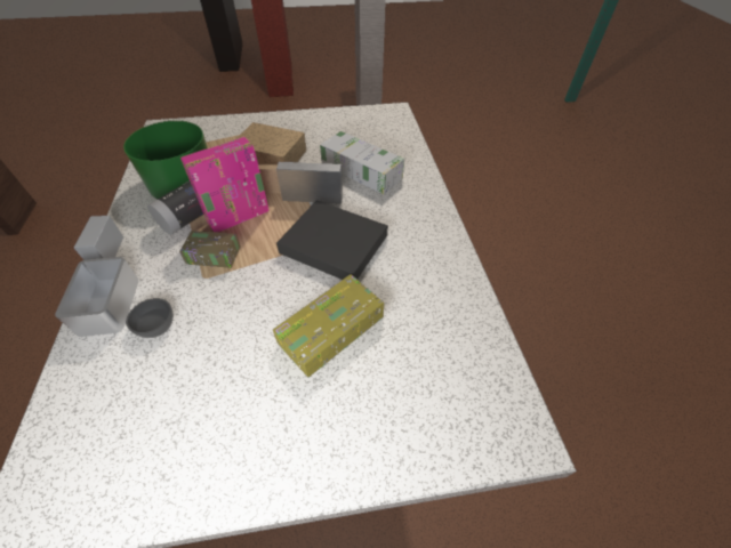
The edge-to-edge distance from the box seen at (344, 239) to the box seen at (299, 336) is 0.009 m.
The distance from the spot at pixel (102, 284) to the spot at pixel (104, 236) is 0.073 m.
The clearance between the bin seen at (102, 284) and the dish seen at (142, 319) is 0.013 m.
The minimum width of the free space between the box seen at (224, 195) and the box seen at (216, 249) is 0.024 m.
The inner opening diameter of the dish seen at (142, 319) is 0.051 m.
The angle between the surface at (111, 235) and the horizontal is 90°.
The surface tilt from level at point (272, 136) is 0°.
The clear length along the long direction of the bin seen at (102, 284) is 0.088 m.
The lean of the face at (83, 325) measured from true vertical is 0°.
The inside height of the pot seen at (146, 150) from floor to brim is 0.081 m.
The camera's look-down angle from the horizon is 50°.
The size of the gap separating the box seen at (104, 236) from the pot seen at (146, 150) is 0.095 m.
